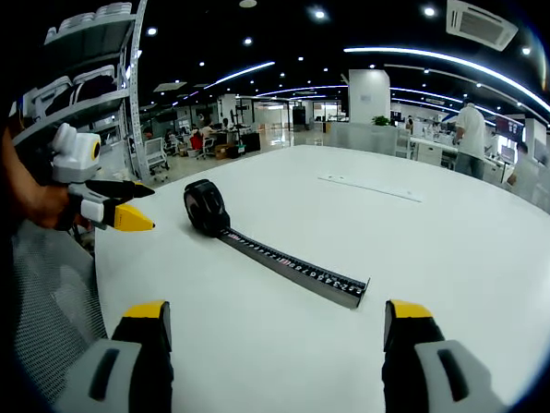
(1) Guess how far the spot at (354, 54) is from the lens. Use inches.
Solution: 126.3 inches
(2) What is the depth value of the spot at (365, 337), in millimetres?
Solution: 136 millimetres
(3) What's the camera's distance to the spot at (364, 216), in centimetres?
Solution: 33.6 centimetres
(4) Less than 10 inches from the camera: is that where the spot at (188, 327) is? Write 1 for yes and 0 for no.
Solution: 1
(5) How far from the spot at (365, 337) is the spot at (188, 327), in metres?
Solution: 0.173 metres
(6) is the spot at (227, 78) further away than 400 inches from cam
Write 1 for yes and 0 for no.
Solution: 0
